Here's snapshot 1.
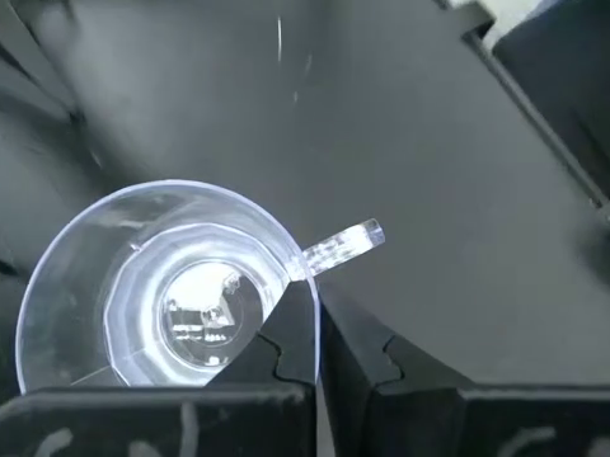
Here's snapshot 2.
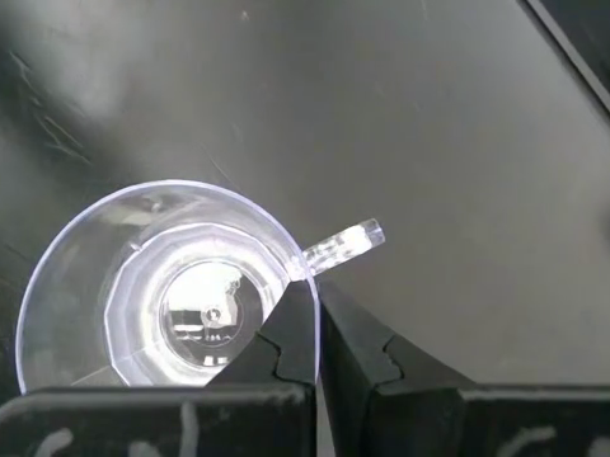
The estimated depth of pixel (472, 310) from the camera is 209 mm.
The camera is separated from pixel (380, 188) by 223 mm.
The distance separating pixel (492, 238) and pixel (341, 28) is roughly 146 mm.
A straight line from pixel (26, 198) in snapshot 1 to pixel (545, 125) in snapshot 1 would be 394 mm long.
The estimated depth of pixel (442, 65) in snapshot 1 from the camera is 332 mm.
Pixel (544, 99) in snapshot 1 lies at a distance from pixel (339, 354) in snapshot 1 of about 334 mm.
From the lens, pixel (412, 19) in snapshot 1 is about 343 mm away.
